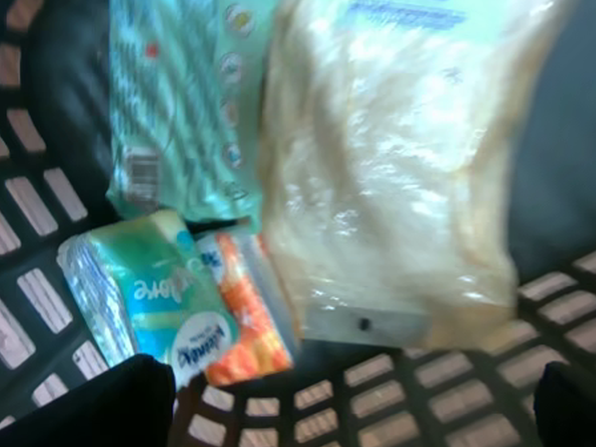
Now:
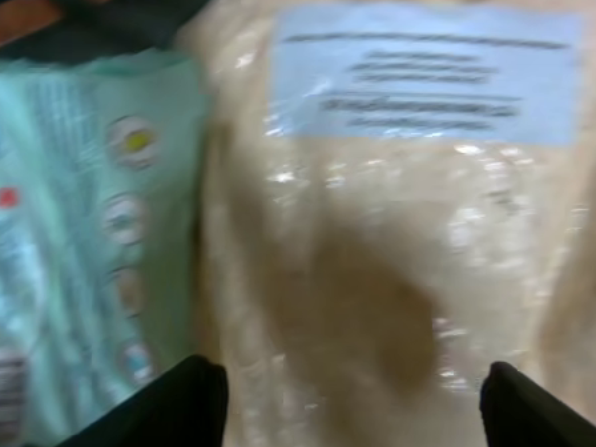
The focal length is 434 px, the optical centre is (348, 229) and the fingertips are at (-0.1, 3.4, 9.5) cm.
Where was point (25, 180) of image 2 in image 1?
[164, 39]
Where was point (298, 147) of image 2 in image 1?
[334, 31]
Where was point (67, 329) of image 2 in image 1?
[187, 137]
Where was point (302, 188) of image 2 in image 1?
[334, 58]
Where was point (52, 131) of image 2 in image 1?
[190, 8]
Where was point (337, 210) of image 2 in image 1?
[354, 73]
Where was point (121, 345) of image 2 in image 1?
[226, 145]
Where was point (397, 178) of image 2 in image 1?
[389, 56]
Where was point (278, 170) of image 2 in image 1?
[321, 46]
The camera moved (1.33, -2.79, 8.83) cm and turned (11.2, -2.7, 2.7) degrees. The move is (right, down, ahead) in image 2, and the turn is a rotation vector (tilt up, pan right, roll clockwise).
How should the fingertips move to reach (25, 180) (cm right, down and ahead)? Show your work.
In image 1: (164, 39)
Lens distortion: small
With the camera's turn undone = (164, 39) rotated by (-11.2, 2.7, -2.7) degrees = (192, 143)
Parallax in x = 192 − 25 = 167 px
Pixels from centre = 192 − 348 = -156 px
Depth = (focal length × move right − pixels from centre × move ahead) ÷ parallax = (434 × 1.33 − (-156) × 8.83) ÷ 167 = (577.22 − (-1377.48)) ÷ 167 = 1954.7 ÷ 167 = 11.7 cm
Right of the camera = (x − centre x) × depth ÷ focal length = (25 − 348) × 11.7 ÷ 434 = -8.7 cm
Down from the camera = (y − centre y) × depth ÷ focal length = (180 − 229) × 11.7 ÷ 434 = -1.3 cm
Offset = (right, down, depth) − fingertips = (-8.7, -1.3, 11.7) − (-0.1, 3.4, 9.5) = (-8.6, -4.7, 2.2) cm
Would closing now pinch that exact spot? no
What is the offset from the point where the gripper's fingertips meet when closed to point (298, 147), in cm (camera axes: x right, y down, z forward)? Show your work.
In image 1: (334, 31)
Lens distortion: small
With the camera's turn undone = (334, 31) rotated by (-11.2, 2.7, -2.7) degrees = (348, 127)
Parallax in x = 348 − 298 = 50 px
Pixels from centre = 348 − 348 = 0 px
Depth = (focal length × move right − pixels from centre × move ahead) ÷ parallax = (434 × 1.33 − 0 × 8.83) ÷ 50 = (577.22 − 0) ÷ 50 = 577.22 ÷ 50 = 11.5 cm
Right of the camera = (x − centre x) × depth ÷ focal length = (298 − 348) × 11.5 ÷ 434 = -1.3 cm
Down from the camera = (y − centre y) × depth ÷ focal length = (147 − 229) × 11.5 ÷ 434 = -2.2 cm
Offset = (right, down, depth) − fingertips = (-1.3, -2.2, 11.5) − (-0.1, 3.4, 9.5) = (-1.2, -5.6, 2.0) cm
Would closing now pinch that exact spot? no
